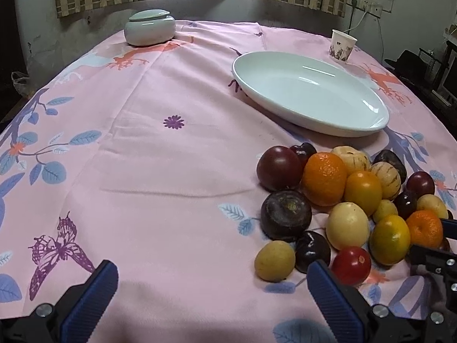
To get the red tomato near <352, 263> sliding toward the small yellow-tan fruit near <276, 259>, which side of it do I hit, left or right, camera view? right
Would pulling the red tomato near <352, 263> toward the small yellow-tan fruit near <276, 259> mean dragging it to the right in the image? no
